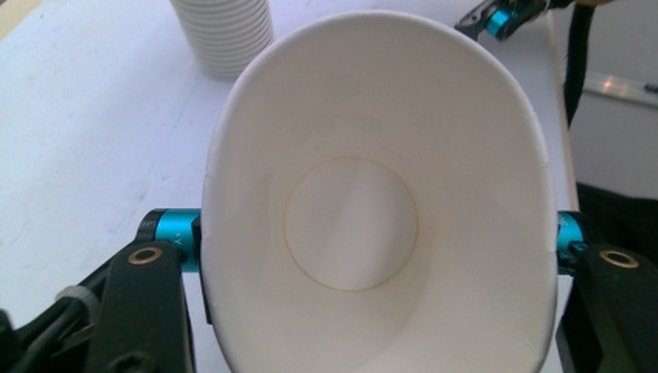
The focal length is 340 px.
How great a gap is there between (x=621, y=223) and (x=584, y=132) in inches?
33.10

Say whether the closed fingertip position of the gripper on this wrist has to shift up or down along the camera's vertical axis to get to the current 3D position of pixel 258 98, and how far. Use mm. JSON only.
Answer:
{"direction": "up", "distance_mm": 29}

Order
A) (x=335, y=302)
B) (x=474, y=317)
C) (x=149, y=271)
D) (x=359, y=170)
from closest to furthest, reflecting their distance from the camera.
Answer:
(x=149, y=271) < (x=474, y=317) < (x=335, y=302) < (x=359, y=170)

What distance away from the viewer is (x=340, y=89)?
9.6cm

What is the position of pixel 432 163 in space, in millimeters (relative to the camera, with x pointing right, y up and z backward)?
(33, 7, -107)

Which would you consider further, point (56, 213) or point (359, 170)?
point (56, 213)

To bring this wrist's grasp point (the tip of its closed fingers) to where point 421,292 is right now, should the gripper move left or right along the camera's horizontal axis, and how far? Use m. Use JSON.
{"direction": "right", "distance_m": 0.018}

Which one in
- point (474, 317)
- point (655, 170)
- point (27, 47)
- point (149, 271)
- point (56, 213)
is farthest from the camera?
point (655, 170)

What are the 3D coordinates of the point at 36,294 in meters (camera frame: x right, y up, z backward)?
(-0.179, -0.066, -0.204)

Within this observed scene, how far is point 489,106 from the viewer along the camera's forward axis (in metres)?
0.08

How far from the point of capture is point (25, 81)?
29.2cm

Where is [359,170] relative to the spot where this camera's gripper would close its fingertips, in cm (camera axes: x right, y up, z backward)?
(0.2, 1.4, -1.2)

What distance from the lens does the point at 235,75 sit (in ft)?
0.94

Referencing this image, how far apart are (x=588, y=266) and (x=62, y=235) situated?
10.95 inches

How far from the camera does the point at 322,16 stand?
33.9 centimetres

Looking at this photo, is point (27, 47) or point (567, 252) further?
point (27, 47)

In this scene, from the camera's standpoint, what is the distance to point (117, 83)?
0.959ft

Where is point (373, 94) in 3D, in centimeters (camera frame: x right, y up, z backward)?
(1.3, 2.7, -9.8)

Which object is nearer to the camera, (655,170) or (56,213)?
(56,213)

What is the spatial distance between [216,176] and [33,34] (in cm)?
38.5

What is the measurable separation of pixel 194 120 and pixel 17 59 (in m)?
0.19

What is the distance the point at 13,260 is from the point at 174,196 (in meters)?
0.10

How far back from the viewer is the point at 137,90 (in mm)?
288

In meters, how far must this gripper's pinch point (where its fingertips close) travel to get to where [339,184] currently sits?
0.01

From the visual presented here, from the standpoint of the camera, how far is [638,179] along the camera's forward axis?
3.001 feet

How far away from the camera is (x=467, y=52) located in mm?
81

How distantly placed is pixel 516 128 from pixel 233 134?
6.8cm
